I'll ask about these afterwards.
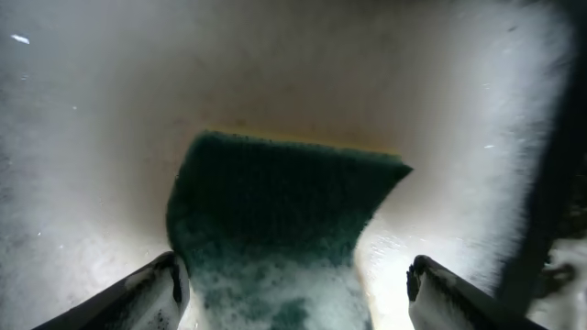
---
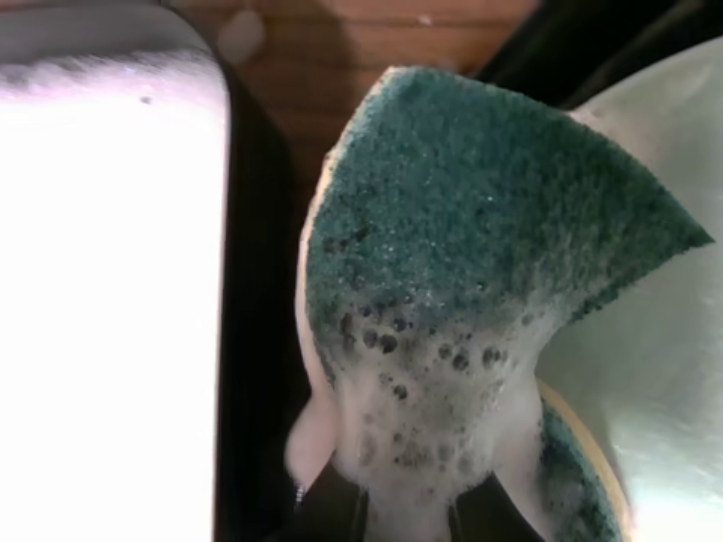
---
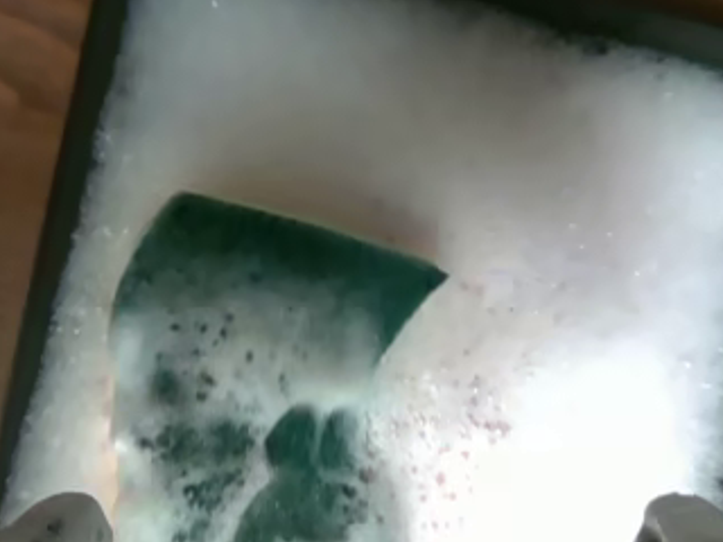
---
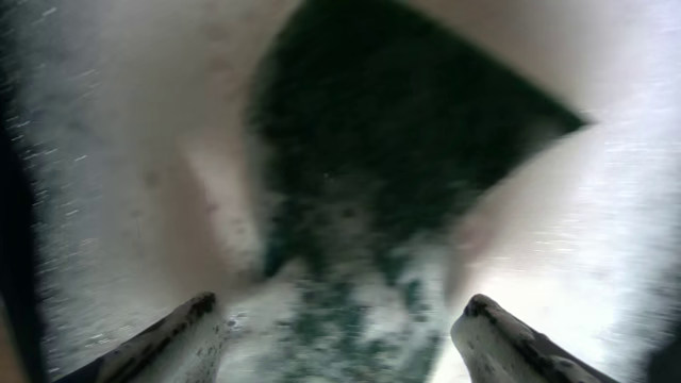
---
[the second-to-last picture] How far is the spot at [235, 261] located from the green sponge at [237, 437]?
3.9 centimeters
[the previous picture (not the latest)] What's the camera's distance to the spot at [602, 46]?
18.3 centimeters
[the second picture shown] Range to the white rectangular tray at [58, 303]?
12.6 centimeters
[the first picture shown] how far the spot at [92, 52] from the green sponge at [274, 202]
6.4 centimeters
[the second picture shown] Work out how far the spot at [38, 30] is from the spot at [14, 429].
9.5 centimeters
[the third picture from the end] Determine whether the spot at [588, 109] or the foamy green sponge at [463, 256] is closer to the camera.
The foamy green sponge at [463, 256]
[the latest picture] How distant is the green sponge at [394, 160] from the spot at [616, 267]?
8.0 centimeters
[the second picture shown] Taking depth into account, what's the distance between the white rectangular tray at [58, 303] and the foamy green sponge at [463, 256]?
10.2 centimeters
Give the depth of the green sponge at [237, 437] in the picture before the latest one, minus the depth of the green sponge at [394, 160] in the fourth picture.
7.2 centimeters
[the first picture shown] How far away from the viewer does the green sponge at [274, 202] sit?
9.0 centimeters
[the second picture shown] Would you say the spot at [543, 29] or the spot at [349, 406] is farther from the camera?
The spot at [543, 29]
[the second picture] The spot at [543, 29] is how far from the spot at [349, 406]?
9.7 centimeters
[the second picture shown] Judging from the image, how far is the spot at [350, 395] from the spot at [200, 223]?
5.3 centimeters
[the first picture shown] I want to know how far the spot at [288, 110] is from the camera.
9.4 centimeters
